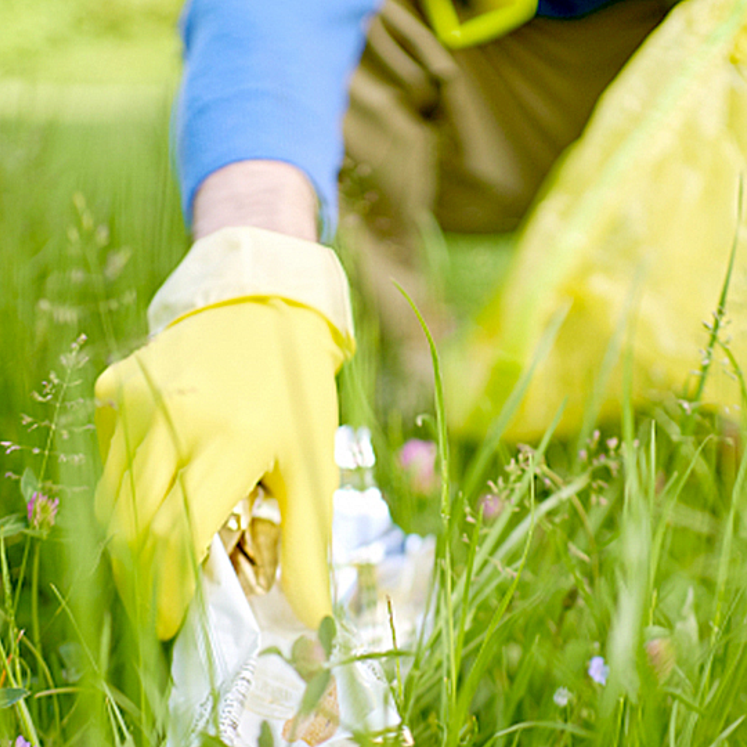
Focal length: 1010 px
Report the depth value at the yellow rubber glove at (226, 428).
About 47.5 centimeters

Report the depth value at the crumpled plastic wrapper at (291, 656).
About 43.7 centimeters

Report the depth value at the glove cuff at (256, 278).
About 53.6 centimeters

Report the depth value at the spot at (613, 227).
About 69.7 centimeters

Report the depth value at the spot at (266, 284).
About 53.5 centimeters

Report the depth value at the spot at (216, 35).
About 65.0 centimeters

